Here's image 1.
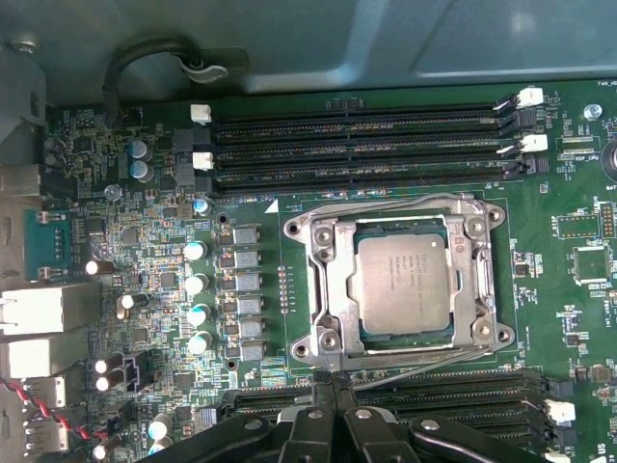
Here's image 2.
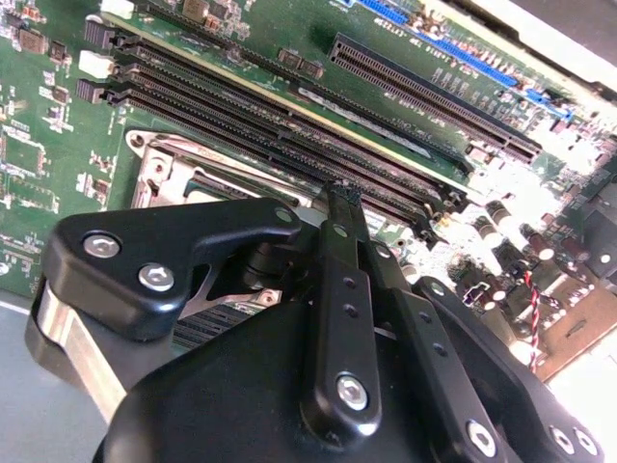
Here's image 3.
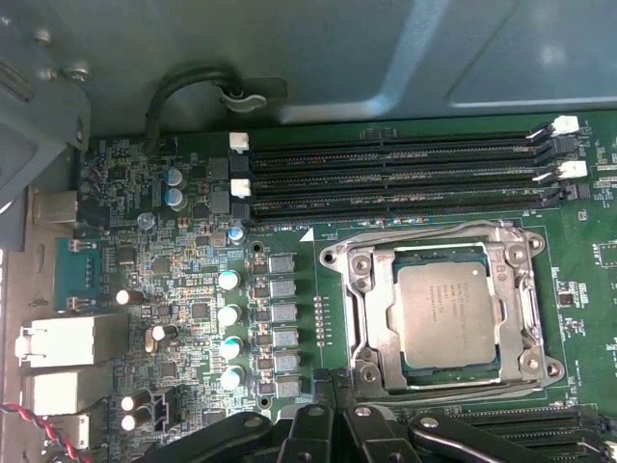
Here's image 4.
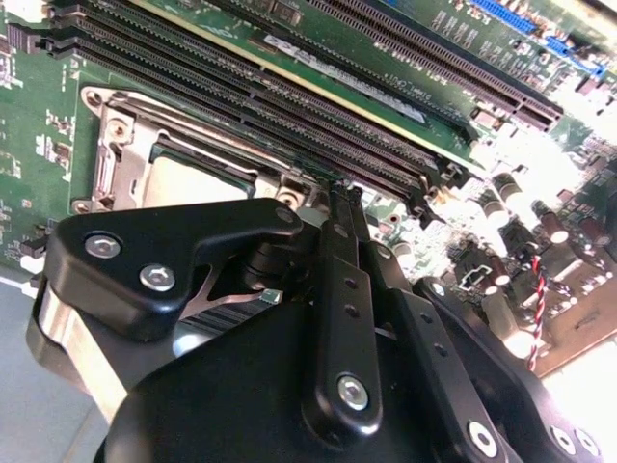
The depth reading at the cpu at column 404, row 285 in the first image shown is 0.166 m.
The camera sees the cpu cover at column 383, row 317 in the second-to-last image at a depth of 0.160 m.
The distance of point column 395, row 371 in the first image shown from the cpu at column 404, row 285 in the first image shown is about 0.040 m.
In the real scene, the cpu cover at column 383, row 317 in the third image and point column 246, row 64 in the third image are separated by 0.113 m, point to point.
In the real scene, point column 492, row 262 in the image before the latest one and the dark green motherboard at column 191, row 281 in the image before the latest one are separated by 0.131 m, point to point.
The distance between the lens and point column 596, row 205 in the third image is 0.176 m.
